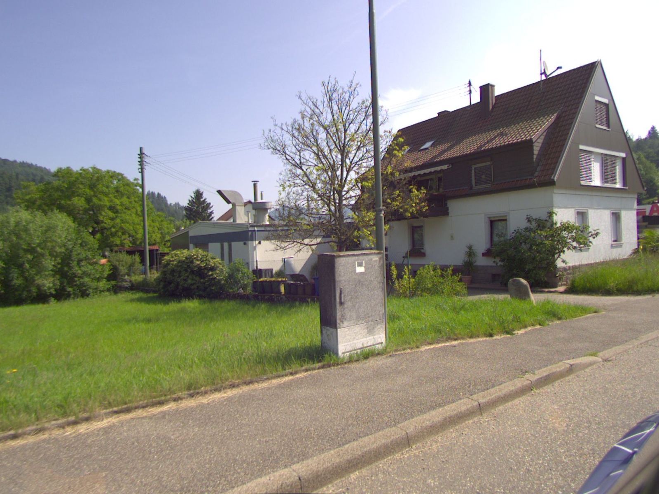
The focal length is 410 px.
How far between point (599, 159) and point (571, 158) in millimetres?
2998

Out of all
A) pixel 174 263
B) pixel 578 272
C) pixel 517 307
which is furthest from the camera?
pixel 174 263

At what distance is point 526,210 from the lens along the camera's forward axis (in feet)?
64.0

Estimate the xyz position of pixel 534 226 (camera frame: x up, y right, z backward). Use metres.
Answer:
(0.85, 8.85, -18.50)

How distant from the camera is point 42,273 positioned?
24.4 meters

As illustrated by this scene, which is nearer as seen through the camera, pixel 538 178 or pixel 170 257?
pixel 538 178

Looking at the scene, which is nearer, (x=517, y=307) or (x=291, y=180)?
(x=517, y=307)

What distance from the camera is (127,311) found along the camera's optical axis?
1820 cm

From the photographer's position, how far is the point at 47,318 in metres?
15.6

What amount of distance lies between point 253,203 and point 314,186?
12.0 meters

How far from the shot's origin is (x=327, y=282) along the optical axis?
15.7 ft

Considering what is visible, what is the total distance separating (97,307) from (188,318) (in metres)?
8.72

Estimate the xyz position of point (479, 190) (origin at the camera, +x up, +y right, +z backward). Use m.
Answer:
(2.71, 7.41, -20.98)

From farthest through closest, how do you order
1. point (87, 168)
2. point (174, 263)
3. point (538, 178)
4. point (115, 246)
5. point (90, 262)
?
point (87, 168), point (115, 246), point (90, 262), point (174, 263), point (538, 178)

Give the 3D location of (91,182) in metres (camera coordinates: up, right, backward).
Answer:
(6.86, -26.49, -43.41)

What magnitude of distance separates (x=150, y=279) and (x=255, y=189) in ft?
31.7

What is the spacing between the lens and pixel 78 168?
43.0m

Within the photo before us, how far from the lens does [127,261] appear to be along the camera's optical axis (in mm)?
33061

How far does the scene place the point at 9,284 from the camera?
2425 centimetres

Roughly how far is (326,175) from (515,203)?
389 inches

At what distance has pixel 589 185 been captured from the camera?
2020 cm

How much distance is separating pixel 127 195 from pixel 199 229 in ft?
60.2

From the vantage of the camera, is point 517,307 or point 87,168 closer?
point 517,307
